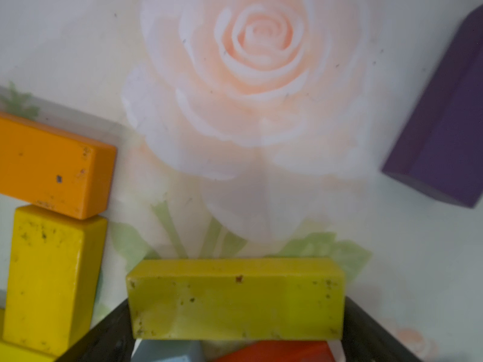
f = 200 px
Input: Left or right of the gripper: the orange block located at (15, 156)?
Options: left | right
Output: left
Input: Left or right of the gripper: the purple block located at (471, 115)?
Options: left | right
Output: right
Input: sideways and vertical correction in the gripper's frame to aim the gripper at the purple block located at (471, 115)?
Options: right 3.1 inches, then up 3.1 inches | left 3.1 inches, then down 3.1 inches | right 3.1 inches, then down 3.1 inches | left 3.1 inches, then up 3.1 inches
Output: right 3.1 inches, then up 3.1 inches
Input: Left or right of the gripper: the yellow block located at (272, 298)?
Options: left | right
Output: right
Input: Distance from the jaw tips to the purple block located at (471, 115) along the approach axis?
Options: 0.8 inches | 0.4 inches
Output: 0.4 inches
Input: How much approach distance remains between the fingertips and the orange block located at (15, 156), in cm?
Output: 1.3 centimetres
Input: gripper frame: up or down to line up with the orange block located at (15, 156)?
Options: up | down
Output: up
